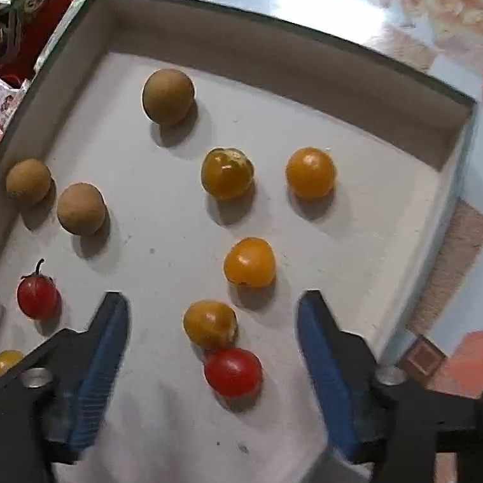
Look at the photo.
Operator: Looking at the orange-yellow tomato at pixel (251,263), how wide is it (mm)?
Robot: Approximately 21 millimetres
Operator: How far does the camera sit from the red tomato at pixel (233,373) (mm)?
Robot: Approximately 145 millimetres
Operator: What's the as-the-crow-flies distance from the red tomato at pixel (233,373) to the orange-yellow tomato at pixel (251,263) (mm)?
Robot: Approximately 45 millimetres
